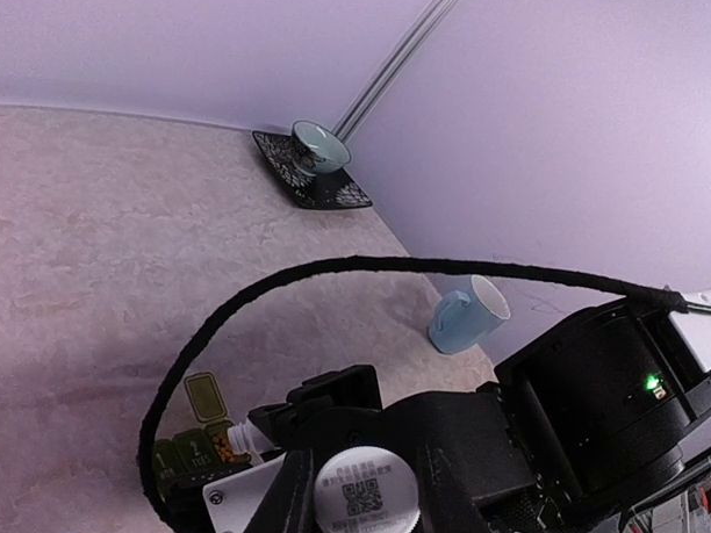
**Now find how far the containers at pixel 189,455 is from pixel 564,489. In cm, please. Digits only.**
25.1

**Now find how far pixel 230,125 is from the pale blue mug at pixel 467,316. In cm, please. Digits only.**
54.4

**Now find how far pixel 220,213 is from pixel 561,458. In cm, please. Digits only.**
48.3

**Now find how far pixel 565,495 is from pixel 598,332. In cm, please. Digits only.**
7.2

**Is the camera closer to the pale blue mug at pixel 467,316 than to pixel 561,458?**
No

